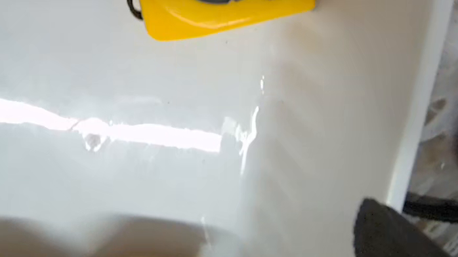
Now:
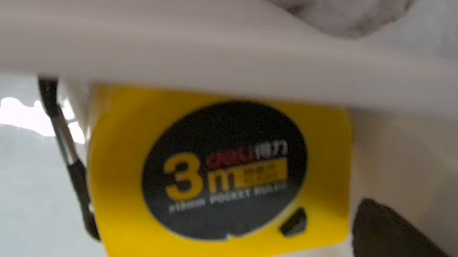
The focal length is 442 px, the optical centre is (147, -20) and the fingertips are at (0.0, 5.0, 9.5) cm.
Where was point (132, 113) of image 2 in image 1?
out of view
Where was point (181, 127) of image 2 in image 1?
out of view
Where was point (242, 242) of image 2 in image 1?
[239, 5]
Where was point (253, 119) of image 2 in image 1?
out of view
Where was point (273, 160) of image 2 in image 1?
out of view
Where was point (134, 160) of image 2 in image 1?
out of view
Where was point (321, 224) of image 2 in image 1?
out of view
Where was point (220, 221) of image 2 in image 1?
out of view
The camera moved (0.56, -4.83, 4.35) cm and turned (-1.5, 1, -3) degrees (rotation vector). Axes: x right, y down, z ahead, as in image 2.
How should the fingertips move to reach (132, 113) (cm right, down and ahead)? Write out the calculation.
Same point in image 1: out of view, so can't triangulate
Estimated depth ≈ 8.2 cm
Right of the camera ≈ -0.3 cm
Down from the camera ≈ 2.3 cm
Offset = (right, down, depth) - fingertips = (-0.3, 2.3, 8.2) - (0.0, 5.0, 9.5) = (-0.3, -2.7, -1.3) cm
Between the fingers? no
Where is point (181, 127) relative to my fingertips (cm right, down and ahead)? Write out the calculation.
Same point in image 1: out of view, so can't triangulate
Estimated depth ≈ 8.4 cm
Right of the camera ≈ 0.6 cm
Down from the camera ≈ 2.6 cm
Offset = (right, down, depth) - fingertips = (0.6, 2.6, 8.4) - (0.0, 5.0, 9.5) = (0.6, -2.4, -1.1) cm
Between the fingers? no
